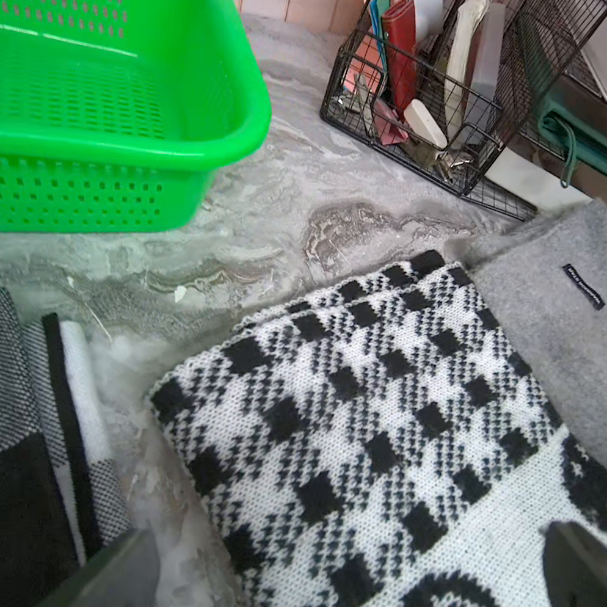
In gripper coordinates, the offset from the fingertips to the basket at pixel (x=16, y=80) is 9.7 inches left, 3.5 inches up and 10.9 inches forward.
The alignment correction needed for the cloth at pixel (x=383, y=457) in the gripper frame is 0.6 inches right and 2.9 inches down.
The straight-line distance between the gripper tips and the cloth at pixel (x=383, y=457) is 4.7 inches.
